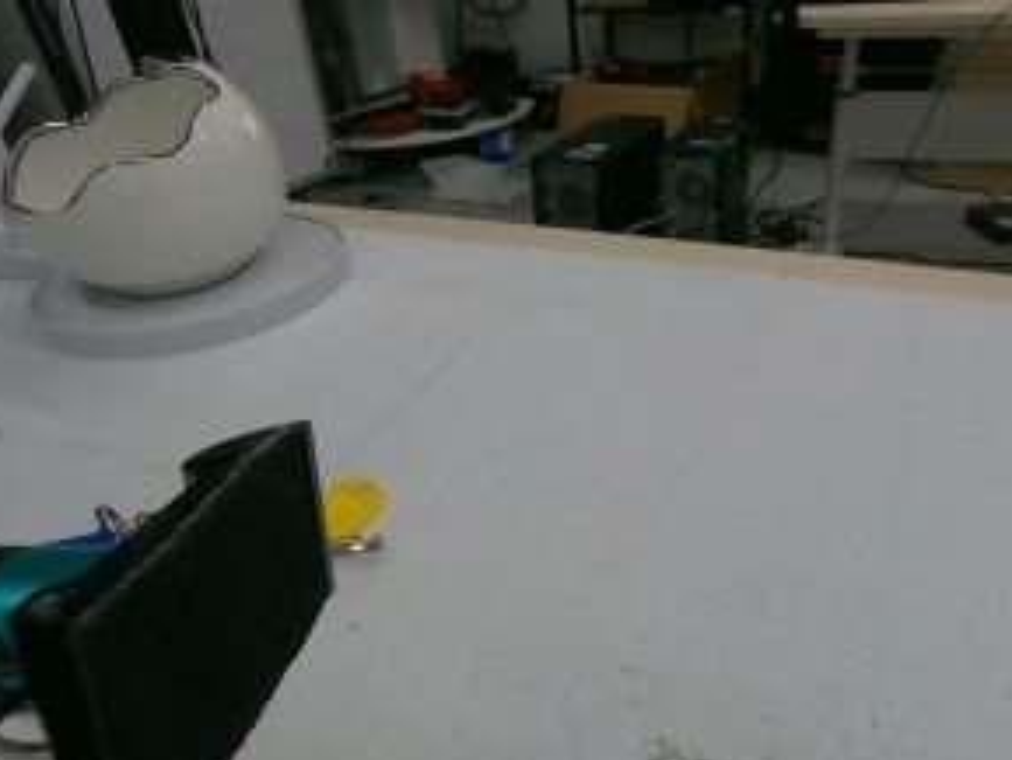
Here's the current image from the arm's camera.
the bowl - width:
0.125 meters
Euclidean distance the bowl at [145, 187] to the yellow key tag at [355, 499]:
0.199 meters
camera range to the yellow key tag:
0.271 meters
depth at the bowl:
0.348 meters
